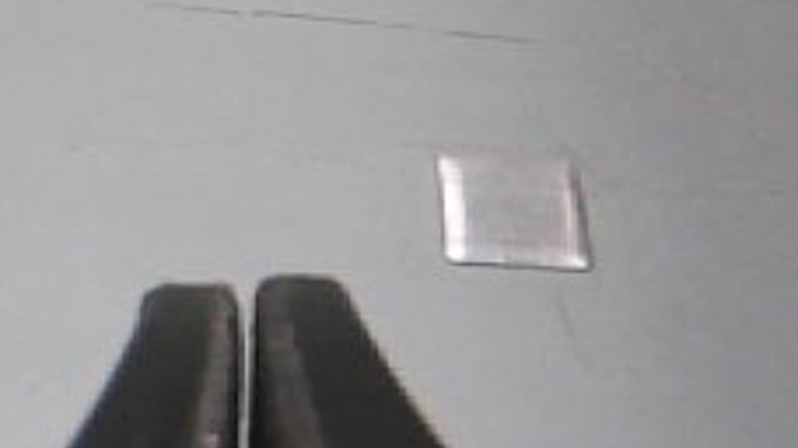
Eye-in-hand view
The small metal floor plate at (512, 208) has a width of 11.6cm.
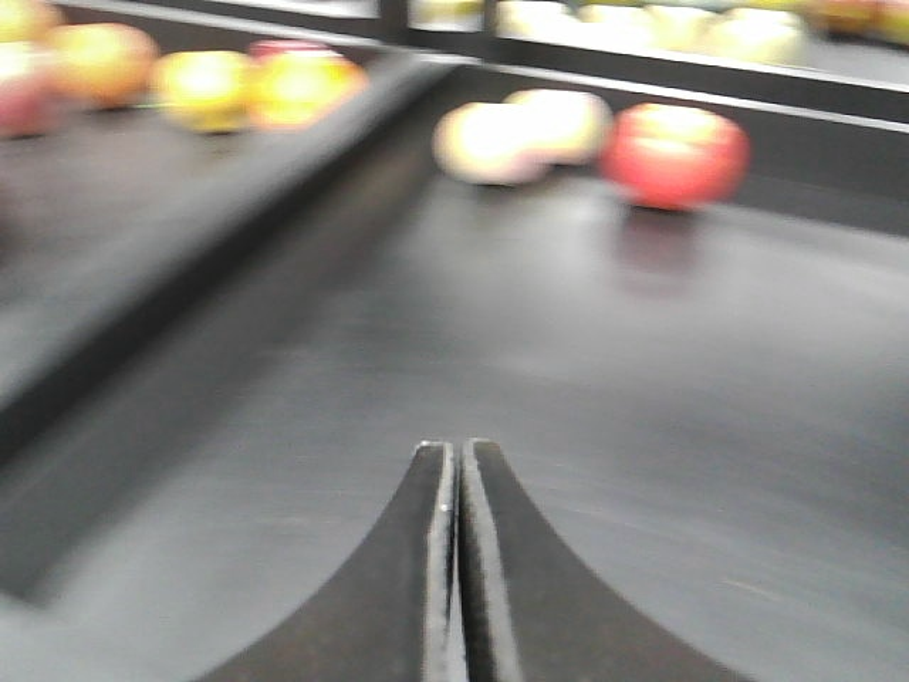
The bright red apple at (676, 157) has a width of 9.6cm.
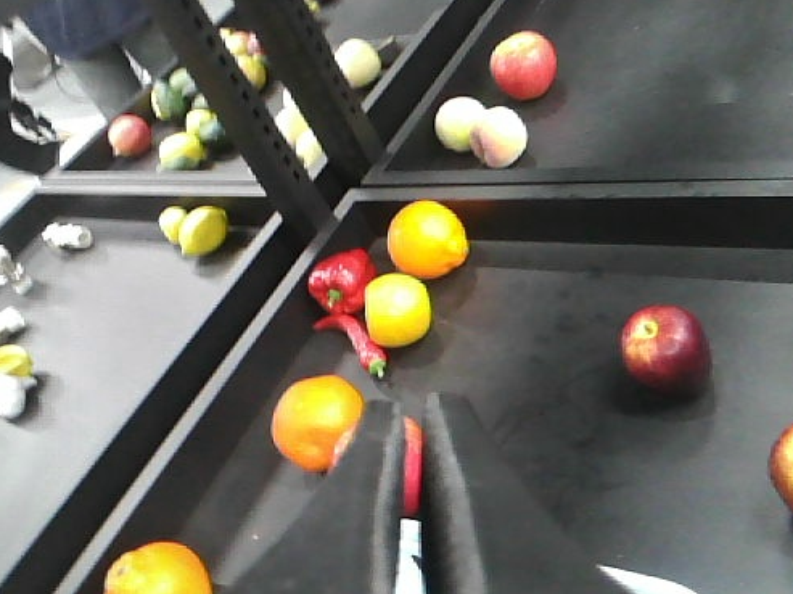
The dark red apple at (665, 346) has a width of 7.2cm.
